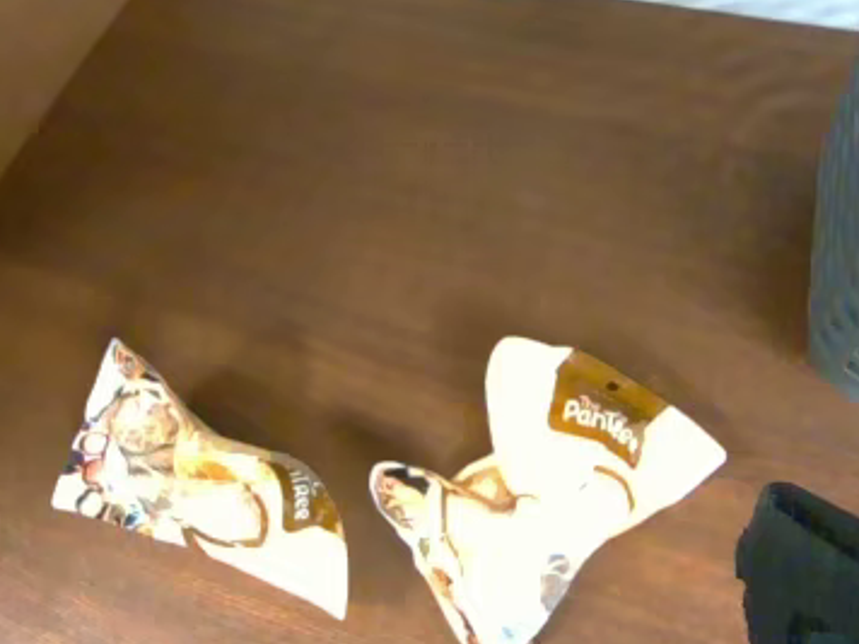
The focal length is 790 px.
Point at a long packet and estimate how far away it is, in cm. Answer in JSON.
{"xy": [184, 486], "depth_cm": 48.8}
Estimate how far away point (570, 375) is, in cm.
48.5
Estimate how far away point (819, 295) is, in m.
0.503
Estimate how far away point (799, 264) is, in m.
0.559
